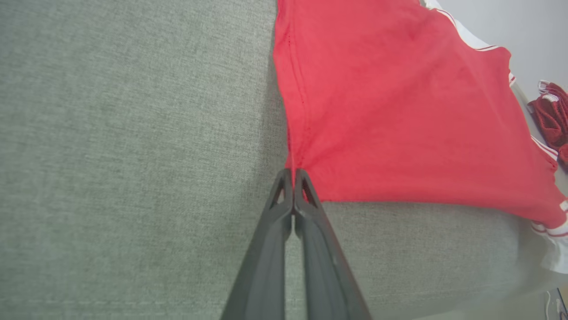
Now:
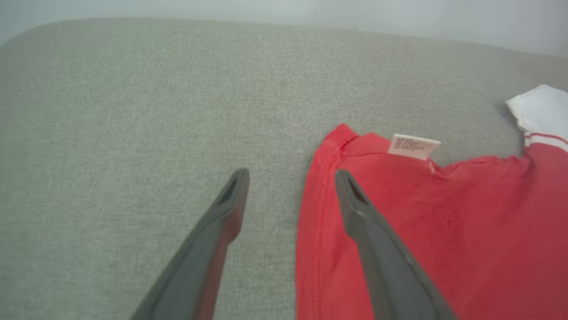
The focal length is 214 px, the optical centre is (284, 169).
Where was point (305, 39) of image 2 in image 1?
out of view
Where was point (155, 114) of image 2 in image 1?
out of view
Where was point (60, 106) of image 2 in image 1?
out of view
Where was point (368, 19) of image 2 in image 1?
out of view
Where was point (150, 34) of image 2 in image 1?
out of view
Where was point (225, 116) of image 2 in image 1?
out of view
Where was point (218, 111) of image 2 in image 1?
out of view
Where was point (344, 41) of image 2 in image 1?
out of view
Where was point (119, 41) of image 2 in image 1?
out of view
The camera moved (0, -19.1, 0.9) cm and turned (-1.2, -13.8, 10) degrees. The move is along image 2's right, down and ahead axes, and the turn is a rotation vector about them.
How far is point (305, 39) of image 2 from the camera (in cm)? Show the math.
Match in image 1: out of view, so can't triangulate
Depth by eye ≈ 26.6 cm
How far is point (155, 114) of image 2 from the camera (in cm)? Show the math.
Match in image 1: out of view, so can't triangulate
Depth by eye ≈ 18.9 cm
